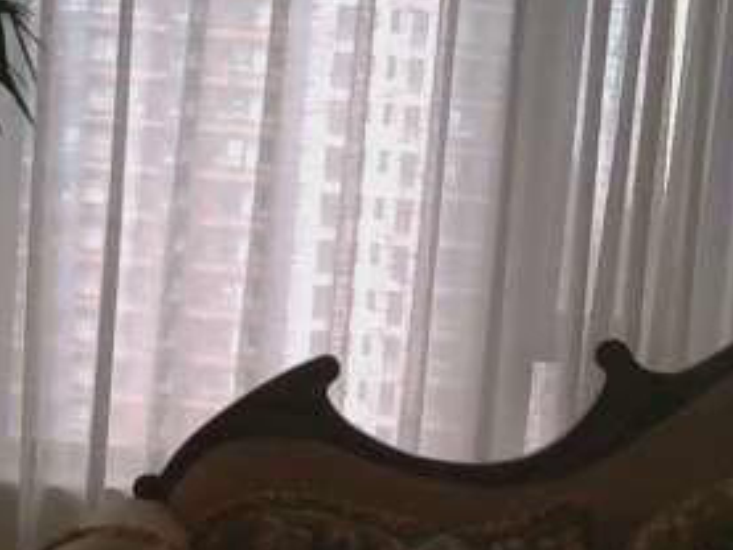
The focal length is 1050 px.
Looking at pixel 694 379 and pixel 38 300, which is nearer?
pixel 694 379

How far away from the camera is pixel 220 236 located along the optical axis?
2.530 m

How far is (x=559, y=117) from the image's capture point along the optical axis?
8.528 feet

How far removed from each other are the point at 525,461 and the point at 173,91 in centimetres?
123.4

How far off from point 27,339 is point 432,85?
1.148 metres

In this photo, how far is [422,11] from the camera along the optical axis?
258.1 centimetres

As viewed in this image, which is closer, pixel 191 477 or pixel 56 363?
pixel 191 477

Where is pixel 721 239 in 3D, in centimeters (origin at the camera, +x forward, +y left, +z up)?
(263.4, -86.5, 8.2)

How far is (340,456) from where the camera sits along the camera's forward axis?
1931mm

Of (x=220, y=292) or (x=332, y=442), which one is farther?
(x=220, y=292)

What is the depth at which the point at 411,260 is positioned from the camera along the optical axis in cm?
256.1

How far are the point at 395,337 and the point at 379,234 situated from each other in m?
0.252

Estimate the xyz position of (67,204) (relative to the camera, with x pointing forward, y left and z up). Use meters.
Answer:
(2.511, 0.722, 0.166)

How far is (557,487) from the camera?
1.924m

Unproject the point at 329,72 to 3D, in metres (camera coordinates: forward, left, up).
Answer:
(2.560, 0.094, 0.475)

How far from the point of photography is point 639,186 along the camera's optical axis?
262.0 centimetres

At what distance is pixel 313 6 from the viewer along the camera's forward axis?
256.2cm

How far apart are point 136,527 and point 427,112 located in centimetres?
131.8

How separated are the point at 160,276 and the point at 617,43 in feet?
4.051

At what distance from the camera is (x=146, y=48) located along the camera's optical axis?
2.533m

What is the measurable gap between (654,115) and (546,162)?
290 mm
